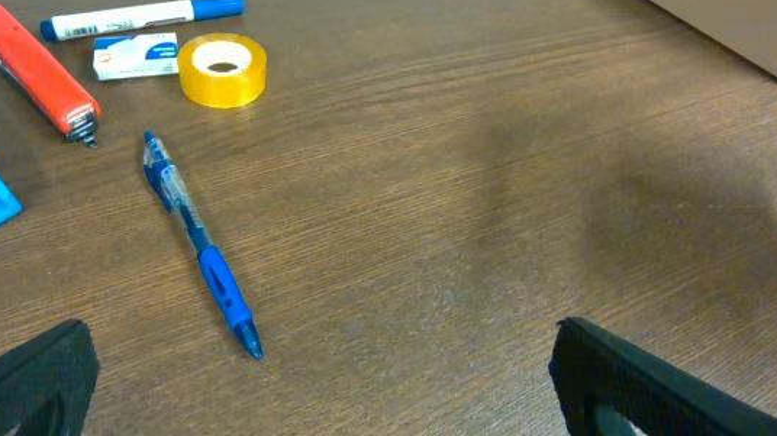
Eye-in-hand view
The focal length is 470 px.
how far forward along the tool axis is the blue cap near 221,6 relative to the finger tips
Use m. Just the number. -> 0.297
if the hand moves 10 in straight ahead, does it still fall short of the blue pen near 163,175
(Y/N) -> N
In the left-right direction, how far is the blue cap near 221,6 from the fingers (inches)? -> 3.2 to the left
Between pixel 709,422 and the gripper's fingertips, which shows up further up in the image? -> the gripper's fingertips
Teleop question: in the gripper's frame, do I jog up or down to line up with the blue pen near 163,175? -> down
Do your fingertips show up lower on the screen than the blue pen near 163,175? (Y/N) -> Y
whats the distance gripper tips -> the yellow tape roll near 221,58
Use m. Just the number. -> 0.249
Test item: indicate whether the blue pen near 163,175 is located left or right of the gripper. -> left
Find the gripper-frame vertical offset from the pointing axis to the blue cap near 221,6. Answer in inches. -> 1.3 up
